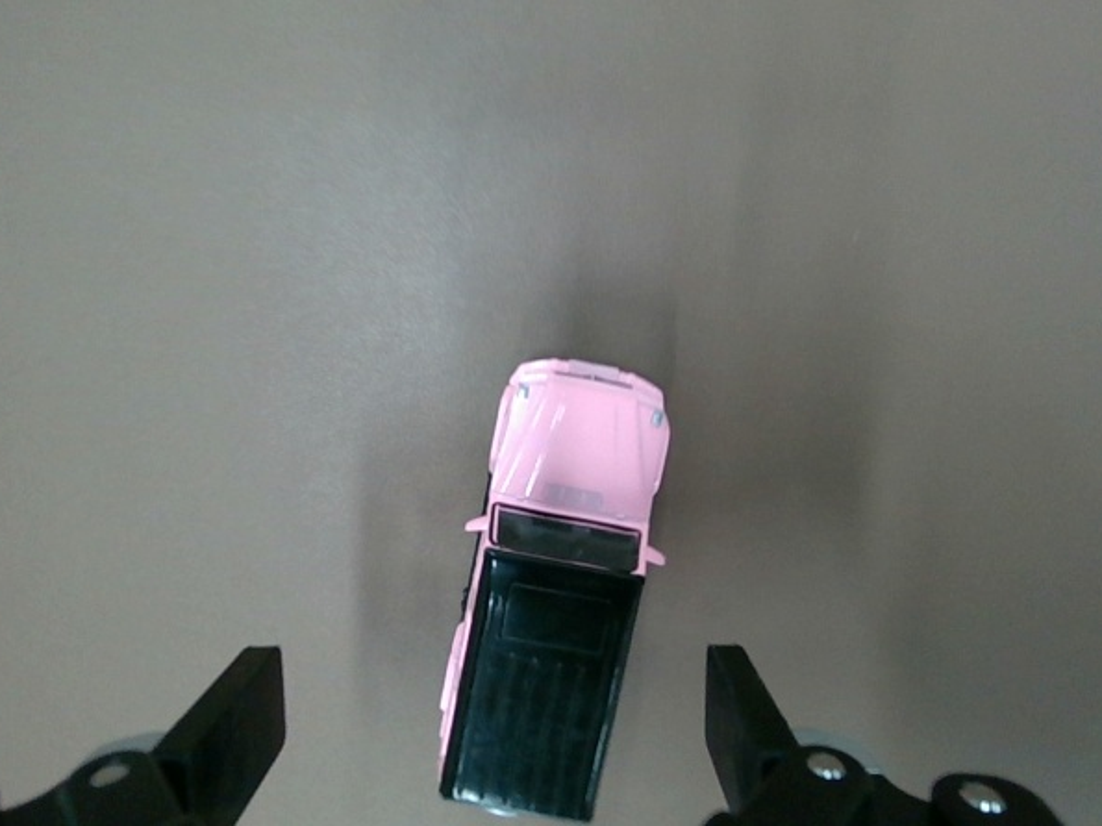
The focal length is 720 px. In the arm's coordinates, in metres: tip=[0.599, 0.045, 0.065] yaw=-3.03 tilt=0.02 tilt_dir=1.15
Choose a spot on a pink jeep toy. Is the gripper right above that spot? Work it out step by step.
Pink jeep toy: pixel (578, 450)
Spot straight below the gripper: (501, 622)
Error right in the image ≈ 0.022 m
Error up in the image ≈ 0.040 m
Image right, in the arm's axes = (cos(yaw), sin(yaw)) = (cos(-3.03), sin(-3.03)) = (-0.994, -0.111)
Image up, in the arm's axes = (-sin(yaw), cos(yaw)) = (0.111, -0.994)
Move = error right × image right + error up × image up = 0.022 × (-0.994, -0.111) + 0.040 × (0.111, -0.994) = (-0.017, -0.042) m
Goal = tip + move = (0.599, 0.045) + (-0.017, -0.042) = (0.582, 0.003) m
Distance to move = √((-0.017)² + (-0.042)²) = 0.045 m
Lined up (within 0.02 m)? 0.045 ≥ 0.02, so no
